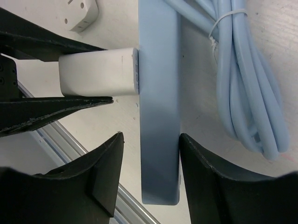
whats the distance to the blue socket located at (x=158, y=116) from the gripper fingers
approx. 0.030 m

